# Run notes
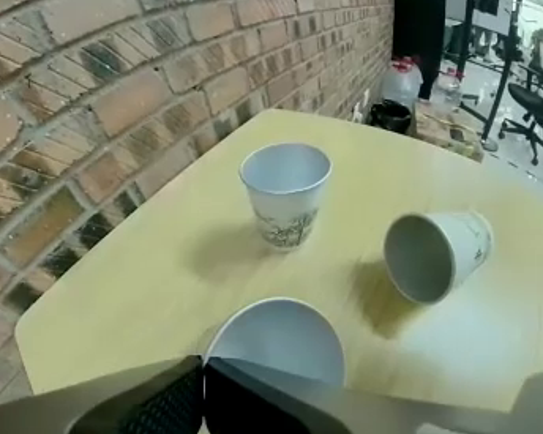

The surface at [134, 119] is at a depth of 0.267 m.
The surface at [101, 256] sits 0.253 m from the camera.
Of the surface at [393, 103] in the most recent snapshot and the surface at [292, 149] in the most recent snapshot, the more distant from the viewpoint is the surface at [393, 103] in the most recent snapshot.
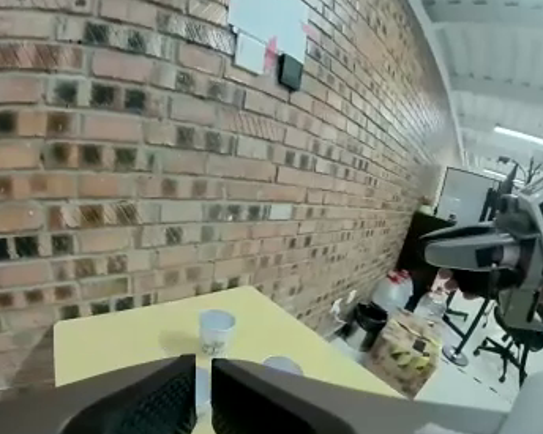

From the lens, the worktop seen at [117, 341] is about 0.385 m away.
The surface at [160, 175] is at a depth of 0.482 m.
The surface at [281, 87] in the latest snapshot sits 0.679 m from the camera.
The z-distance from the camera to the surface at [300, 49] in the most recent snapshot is 0.696 m.
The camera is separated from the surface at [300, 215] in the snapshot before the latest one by 0.207 m.
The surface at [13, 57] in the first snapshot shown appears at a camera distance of 0.118 m.
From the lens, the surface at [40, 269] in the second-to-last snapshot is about 0.199 m away.
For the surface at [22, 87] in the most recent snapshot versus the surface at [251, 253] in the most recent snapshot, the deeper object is the surface at [251, 253] in the most recent snapshot.
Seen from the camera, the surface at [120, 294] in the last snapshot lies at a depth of 0.472 m.
